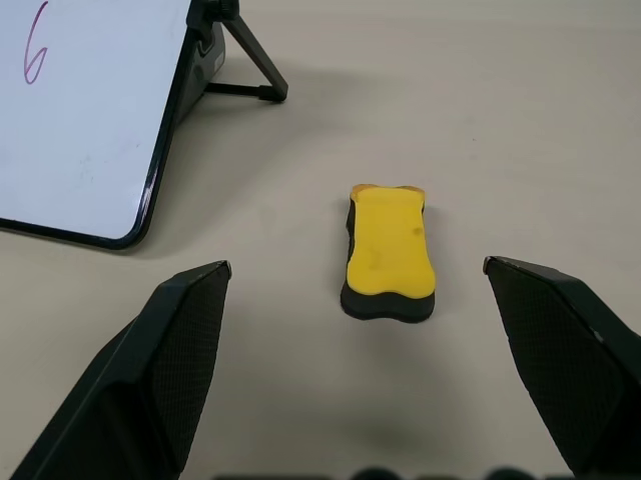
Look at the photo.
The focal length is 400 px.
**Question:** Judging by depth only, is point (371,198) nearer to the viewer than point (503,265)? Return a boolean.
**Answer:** False

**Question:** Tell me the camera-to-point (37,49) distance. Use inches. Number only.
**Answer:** 8.1

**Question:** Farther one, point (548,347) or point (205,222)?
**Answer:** point (205,222)

